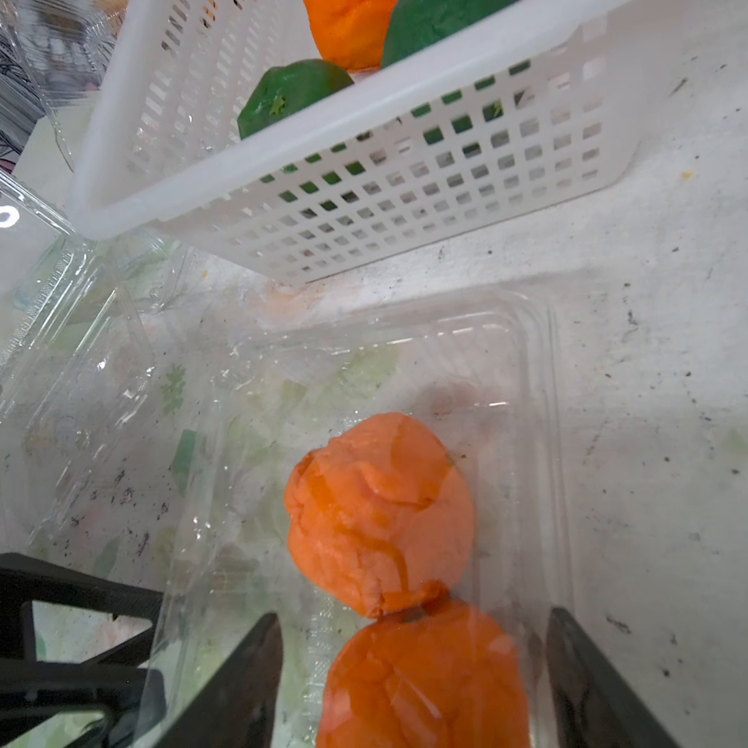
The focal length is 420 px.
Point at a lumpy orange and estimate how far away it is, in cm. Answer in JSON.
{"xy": [423, 684], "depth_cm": 11.1}
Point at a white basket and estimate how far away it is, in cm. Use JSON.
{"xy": [498, 126], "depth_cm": 14.5}
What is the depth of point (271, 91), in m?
0.230
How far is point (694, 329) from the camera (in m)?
0.162
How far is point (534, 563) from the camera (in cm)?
15.8
